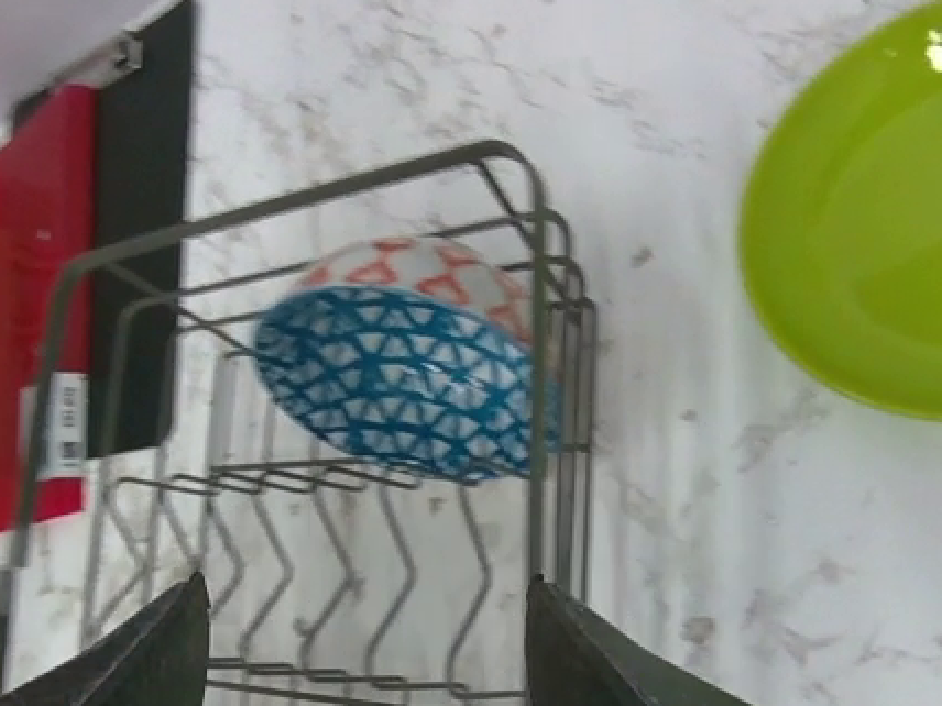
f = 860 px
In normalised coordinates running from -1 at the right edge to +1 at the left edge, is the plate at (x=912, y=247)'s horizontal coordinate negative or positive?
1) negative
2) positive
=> 1)
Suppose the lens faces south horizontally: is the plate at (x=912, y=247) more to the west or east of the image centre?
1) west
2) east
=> 1)
